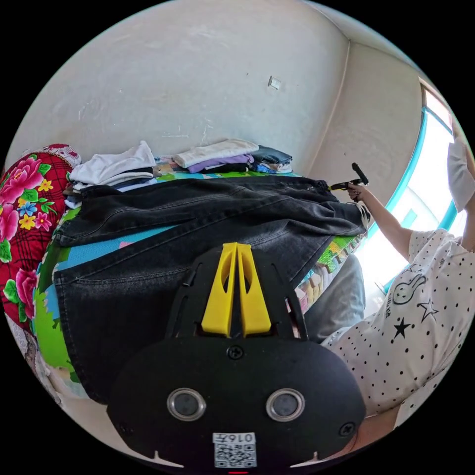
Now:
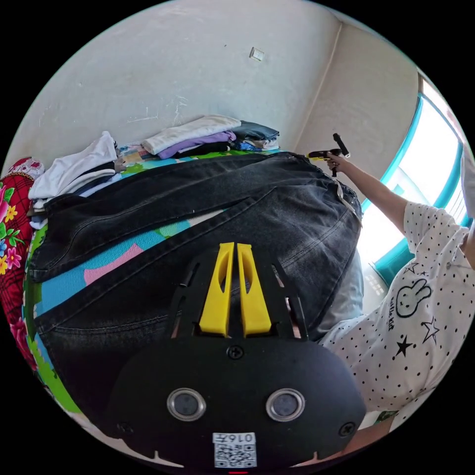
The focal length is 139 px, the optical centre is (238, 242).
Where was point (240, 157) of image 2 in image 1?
[257, 177]
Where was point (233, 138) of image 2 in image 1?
[251, 160]
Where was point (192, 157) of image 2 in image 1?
[216, 174]
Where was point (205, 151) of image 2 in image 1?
[227, 170]
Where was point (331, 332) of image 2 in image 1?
[330, 336]
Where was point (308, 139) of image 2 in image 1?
[320, 165]
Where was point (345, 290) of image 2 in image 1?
[345, 299]
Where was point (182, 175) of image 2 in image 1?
[208, 186]
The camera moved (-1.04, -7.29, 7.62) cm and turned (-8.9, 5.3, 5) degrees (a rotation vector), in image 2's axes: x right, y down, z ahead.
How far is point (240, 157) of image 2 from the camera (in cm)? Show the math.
Match in image 1: (257, 177)
Lens distortion: too large to triangulate
Depth ≈ 58.8 cm
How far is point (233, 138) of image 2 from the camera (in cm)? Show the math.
Match in image 1: (251, 160)
Lens distortion: too large to triangulate
Depth ≈ 61.4 cm
